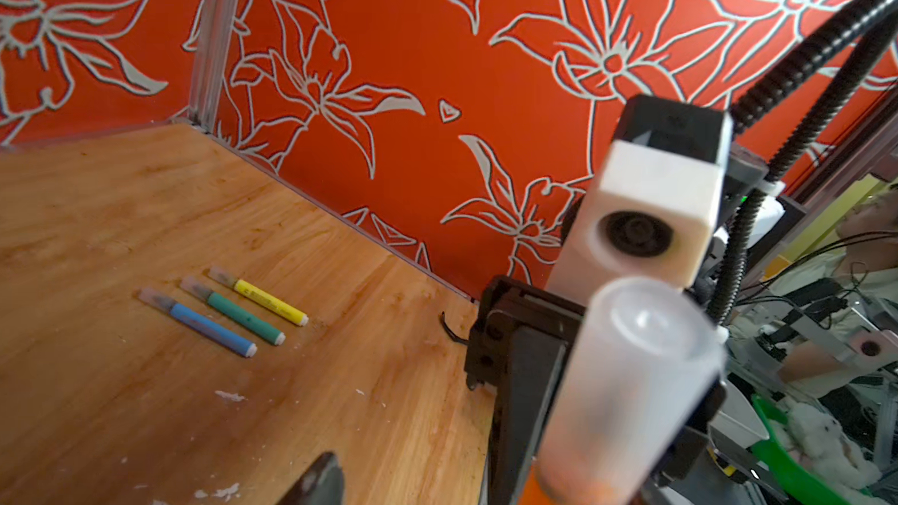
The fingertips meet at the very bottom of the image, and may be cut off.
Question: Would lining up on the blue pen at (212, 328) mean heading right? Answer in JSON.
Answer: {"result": false}

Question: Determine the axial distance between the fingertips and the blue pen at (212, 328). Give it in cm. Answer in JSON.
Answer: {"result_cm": 29.3}

